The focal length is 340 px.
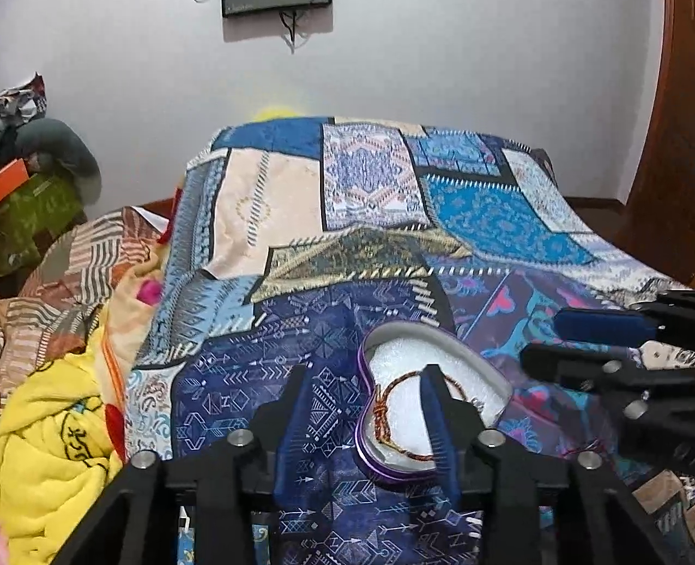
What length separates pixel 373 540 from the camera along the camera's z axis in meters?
0.14

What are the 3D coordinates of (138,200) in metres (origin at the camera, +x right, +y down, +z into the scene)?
(-0.989, -0.386, 1.325)

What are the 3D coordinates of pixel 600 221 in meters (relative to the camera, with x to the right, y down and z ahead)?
(1.535, -0.385, 1.588)

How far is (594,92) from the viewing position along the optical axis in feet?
3.94

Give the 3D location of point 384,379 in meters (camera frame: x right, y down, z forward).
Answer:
(0.022, 0.060, 0.201)

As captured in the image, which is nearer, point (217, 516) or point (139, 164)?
point (217, 516)

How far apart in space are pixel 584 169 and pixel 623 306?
1.82 meters

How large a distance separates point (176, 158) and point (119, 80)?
0.47m

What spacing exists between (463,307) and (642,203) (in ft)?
7.09

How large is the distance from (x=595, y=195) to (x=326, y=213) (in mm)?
2029

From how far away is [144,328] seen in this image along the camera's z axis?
0.35 metres

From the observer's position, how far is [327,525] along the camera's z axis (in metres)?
0.15

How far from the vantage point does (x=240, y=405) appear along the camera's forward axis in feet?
0.66

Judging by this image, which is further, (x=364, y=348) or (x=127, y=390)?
(x=127, y=390)

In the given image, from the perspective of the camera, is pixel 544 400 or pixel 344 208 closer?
pixel 544 400

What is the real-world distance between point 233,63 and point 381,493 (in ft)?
4.59

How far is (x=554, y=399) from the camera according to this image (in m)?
0.20

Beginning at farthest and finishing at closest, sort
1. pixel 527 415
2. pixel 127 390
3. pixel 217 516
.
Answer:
1. pixel 127 390
2. pixel 527 415
3. pixel 217 516

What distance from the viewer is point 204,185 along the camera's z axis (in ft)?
1.60

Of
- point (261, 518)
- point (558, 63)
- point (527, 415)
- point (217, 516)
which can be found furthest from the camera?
point (558, 63)

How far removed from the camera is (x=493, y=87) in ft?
3.99

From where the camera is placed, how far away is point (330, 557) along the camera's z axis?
136 millimetres

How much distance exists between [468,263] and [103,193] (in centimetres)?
165.1
